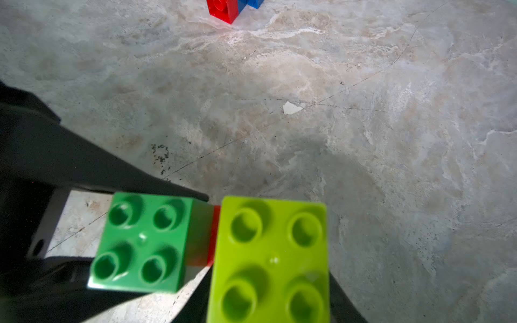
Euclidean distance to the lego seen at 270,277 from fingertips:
2.0 in
